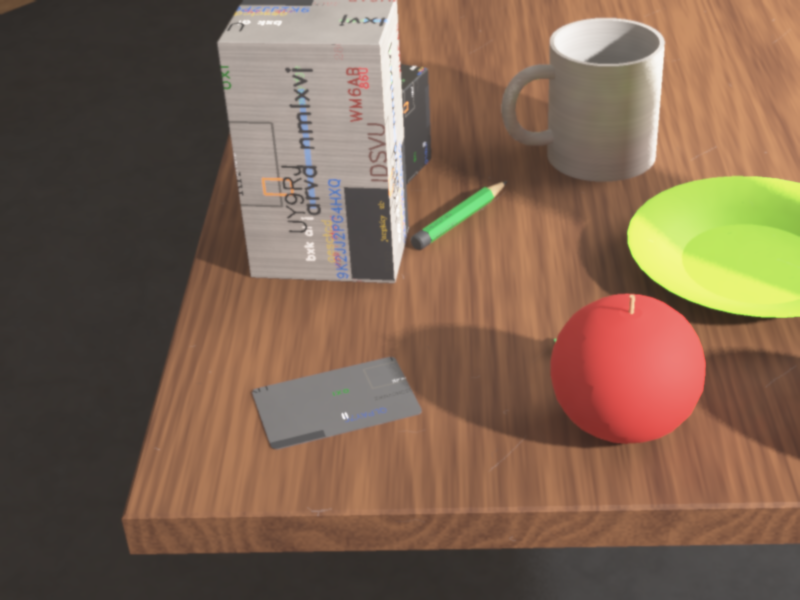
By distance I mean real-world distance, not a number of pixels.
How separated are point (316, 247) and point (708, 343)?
247 mm

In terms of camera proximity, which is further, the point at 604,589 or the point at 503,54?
the point at 604,589

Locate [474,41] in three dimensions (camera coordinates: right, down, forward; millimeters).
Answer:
(65, -224, 1092)

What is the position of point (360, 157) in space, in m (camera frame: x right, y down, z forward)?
(-0.024, -0.085, 0.750)

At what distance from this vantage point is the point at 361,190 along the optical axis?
764mm

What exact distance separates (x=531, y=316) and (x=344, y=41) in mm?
200

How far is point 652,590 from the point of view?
1519mm

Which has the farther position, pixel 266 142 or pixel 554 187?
pixel 554 187

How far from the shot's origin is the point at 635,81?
849mm

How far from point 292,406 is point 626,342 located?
195 mm

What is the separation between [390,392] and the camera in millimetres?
714

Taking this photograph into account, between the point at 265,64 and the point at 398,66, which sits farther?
the point at 398,66

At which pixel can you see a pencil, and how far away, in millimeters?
(455, 216), 846 millimeters

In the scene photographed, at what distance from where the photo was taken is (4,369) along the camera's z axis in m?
1.93

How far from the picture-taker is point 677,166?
0.90 meters

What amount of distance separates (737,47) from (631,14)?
0.359 ft

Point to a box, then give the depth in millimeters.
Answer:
(318, 137), 746 millimeters

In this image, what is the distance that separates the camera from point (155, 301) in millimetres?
2059

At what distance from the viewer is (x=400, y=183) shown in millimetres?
806
